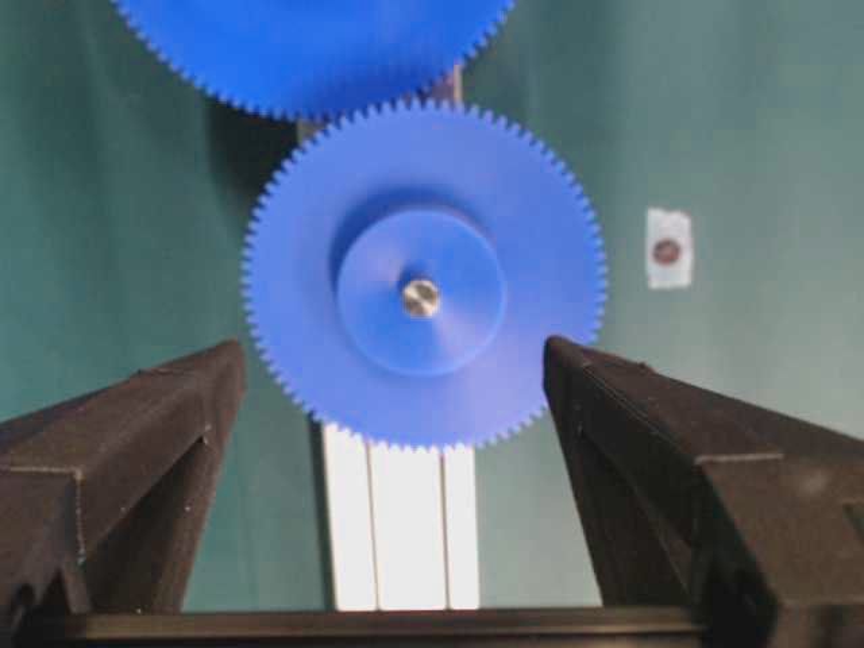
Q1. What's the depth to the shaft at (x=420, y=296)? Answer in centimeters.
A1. 28.1 cm

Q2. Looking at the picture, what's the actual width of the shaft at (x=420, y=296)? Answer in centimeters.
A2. 1.2 cm

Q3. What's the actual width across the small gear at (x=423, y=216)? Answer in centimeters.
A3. 12.5 cm

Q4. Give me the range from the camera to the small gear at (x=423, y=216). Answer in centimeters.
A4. 27.9 cm

